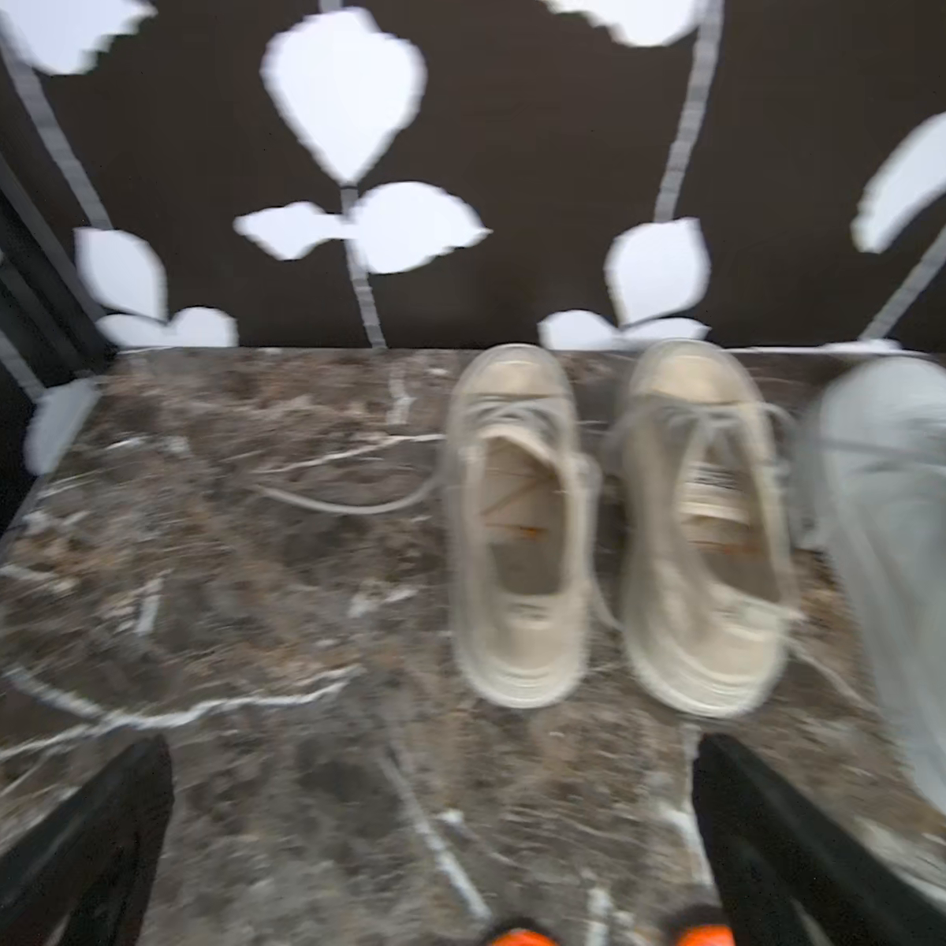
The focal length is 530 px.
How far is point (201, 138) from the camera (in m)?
0.397
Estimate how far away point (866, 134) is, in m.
0.349
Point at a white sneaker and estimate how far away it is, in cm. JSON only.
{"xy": [711, 596], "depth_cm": 25.8}
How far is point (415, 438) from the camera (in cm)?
44.1
